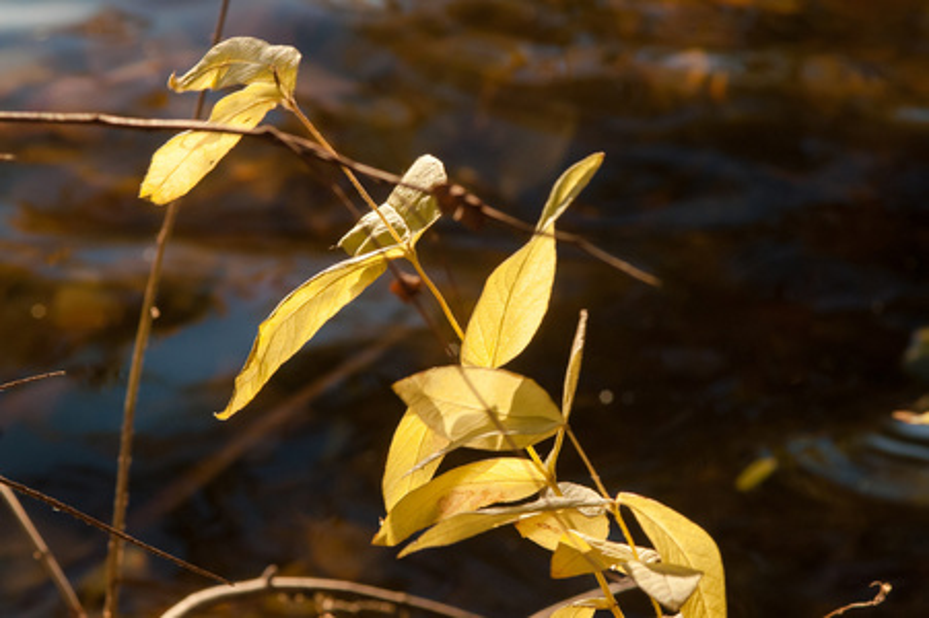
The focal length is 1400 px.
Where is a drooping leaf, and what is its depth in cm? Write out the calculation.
Position in the image: (513, 513)
Opposite edges: (400, 553), (608, 501)
Size in pixels = sqrt((608 - 400)**2 + (553 - 501)**2) = 214 px
Physical size ~ 6.4 cm
Distance from the camera = focal length * physical size / size in pixels = 1400 * 6.4 / 214 = 41.9 cm
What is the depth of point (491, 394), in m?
0.418
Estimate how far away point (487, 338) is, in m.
0.454
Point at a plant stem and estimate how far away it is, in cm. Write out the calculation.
Position in the image: (384, 219)
Opposite edges: (291, 99), (462, 338)
Size in pixels = sqrt((462 - 291)**2 + (338 - 99)**2) = 294 px
Physical size ~ 9.8 cm
Distance from the camera = focal length * physical size / size in pixels = 1400 * 9.8 / 294 = 46.7 cm
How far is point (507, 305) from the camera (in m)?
0.450
